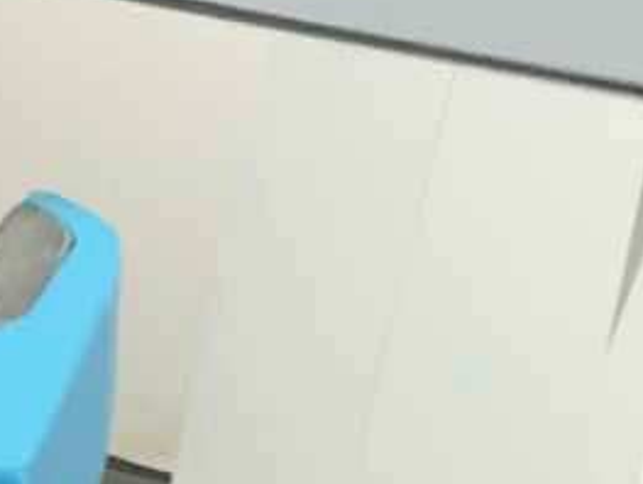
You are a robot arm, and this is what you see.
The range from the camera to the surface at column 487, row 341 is 316 mm.
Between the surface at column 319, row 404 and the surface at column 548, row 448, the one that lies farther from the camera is the surface at column 319, row 404.
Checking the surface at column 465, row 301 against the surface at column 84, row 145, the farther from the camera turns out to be the surface at column 84, row 145.
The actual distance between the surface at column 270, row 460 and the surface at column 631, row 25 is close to 276 mm.
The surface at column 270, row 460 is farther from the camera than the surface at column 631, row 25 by 237 mm.
